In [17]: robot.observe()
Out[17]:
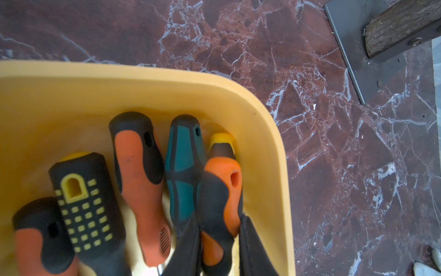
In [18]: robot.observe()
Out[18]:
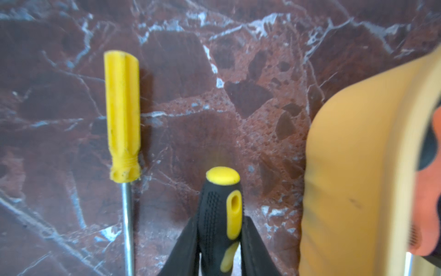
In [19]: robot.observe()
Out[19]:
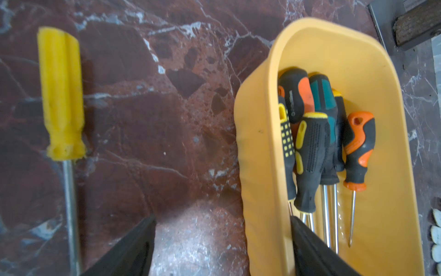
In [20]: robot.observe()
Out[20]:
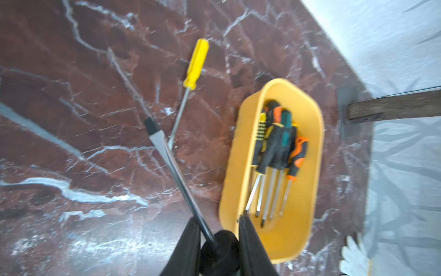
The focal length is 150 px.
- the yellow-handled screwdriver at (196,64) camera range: 21.4 cm
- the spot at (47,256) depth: 15.0 cm
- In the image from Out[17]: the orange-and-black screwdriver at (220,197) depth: 7.7 cm
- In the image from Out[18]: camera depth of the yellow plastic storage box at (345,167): 6.5 cm
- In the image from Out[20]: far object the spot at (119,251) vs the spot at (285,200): The spot at (285,200)
